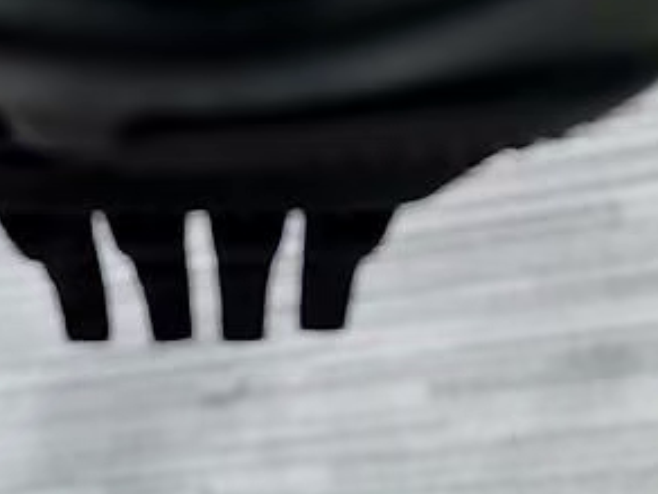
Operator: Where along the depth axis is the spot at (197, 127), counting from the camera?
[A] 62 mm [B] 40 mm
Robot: A
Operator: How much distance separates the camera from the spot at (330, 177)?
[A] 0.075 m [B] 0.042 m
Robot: A
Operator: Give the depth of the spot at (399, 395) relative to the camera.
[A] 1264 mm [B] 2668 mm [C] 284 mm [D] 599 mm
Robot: D
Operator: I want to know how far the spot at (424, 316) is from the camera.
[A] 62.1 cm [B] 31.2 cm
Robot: A
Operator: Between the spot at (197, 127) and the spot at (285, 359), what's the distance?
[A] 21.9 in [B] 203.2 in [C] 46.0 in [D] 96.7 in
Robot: A
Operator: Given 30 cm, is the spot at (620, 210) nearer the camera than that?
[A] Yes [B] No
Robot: B
